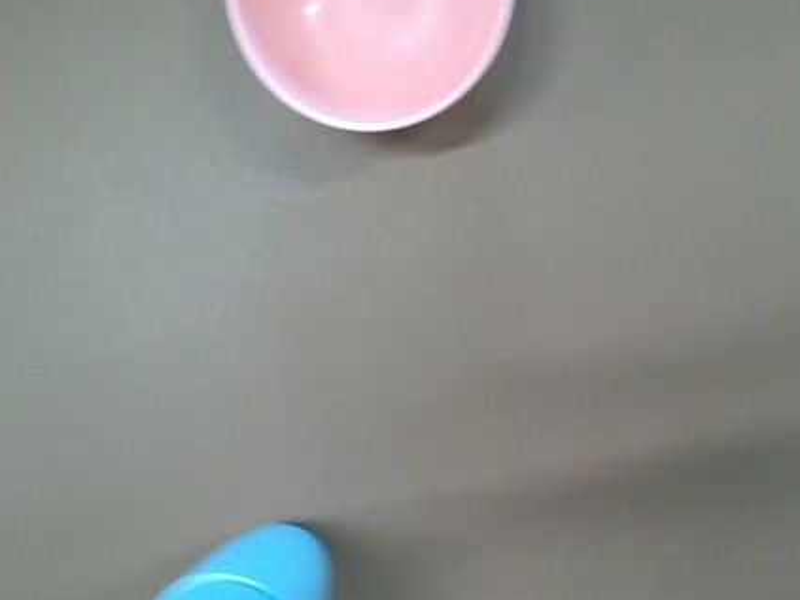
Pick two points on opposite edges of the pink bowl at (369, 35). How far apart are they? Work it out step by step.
True size ~ 12.6 cm
Opposite edges: (235, 35), (504, 35)
Apparent size = 504 - 235 = 269 px
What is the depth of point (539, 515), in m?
0.440
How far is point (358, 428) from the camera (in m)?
0.435
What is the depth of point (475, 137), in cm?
40.2
